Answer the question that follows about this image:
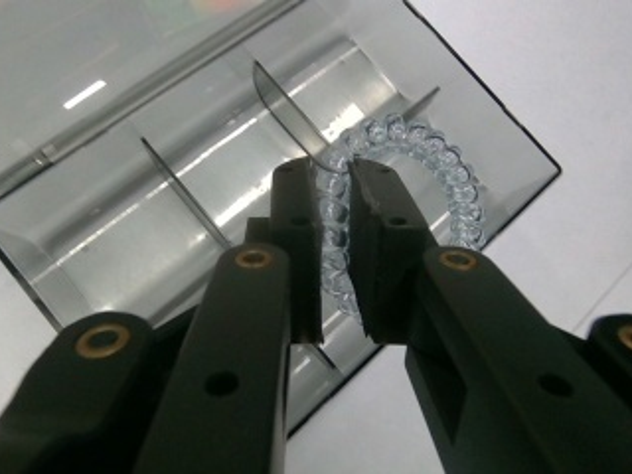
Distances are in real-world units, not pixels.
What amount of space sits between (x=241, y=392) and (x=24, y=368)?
6.32 inches

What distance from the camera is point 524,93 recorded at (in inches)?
9.16

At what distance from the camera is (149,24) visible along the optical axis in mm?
204

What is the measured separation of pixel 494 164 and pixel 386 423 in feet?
0.448

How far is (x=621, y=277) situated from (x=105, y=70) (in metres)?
0.273

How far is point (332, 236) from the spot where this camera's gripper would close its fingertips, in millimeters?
9

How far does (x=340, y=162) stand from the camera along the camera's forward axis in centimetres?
12.2

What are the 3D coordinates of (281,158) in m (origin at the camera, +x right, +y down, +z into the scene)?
(-0.016, -0.037, 0.201)

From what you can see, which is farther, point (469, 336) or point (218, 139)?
point (218, 139)

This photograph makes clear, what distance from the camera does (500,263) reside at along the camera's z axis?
211 mm

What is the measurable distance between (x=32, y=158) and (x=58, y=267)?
0.174 ft

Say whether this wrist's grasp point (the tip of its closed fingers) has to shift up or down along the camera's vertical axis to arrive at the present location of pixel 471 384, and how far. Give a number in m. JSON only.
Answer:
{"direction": "down", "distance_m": 0.026}

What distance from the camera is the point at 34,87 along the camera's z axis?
7.41 inches

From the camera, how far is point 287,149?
0.202 metres

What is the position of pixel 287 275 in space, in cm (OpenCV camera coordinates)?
(-0.5, 0.7, 7.7)

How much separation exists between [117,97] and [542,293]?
0.729ft

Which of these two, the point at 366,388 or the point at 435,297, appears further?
the point at 366,388

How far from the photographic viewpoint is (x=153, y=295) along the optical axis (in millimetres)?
179

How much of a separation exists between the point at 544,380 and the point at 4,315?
193 millimetres

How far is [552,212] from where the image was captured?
22.2cm

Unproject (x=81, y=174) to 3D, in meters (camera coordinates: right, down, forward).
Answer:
(-0.102, -0.027, 0.183)

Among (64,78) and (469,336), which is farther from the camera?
(64,78)

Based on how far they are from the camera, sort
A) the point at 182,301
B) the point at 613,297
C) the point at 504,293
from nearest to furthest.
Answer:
the point at 504,293
the point at 182,301
the point at 613,297

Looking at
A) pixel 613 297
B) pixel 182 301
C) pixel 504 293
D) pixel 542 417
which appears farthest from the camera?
pixel 613 297

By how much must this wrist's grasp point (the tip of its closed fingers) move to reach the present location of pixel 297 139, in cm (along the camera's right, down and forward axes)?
(-1.0, -4.2, 9.5)

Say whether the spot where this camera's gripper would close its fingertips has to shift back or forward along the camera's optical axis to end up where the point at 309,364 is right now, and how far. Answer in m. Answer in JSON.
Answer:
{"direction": "forward", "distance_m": 0.077}

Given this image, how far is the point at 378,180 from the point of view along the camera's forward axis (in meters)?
0.107
